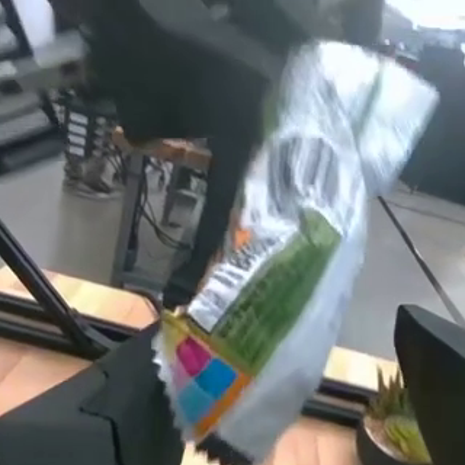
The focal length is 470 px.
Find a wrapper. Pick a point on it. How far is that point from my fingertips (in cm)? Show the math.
Where the fingertips would meet: at (300, 337), depth ≈ 10.9 cm
Wrapper: at (244, 345), depth ≈ 8.1 cm
Ahead = object depth − fingertip depth = 8.1 − 10.9 = -2.8 cm
Right of the fingertips ≈ -1.2 cm
Down from the fingertips ≈ -0.3 cm
Distance = √(ahead² + right² + down²) = √((-2.8)² + (-1.2)² + (-0.3)²) = 3.1 cm
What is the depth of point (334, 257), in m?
0.087
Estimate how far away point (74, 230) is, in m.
2.772
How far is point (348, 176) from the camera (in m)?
0.095
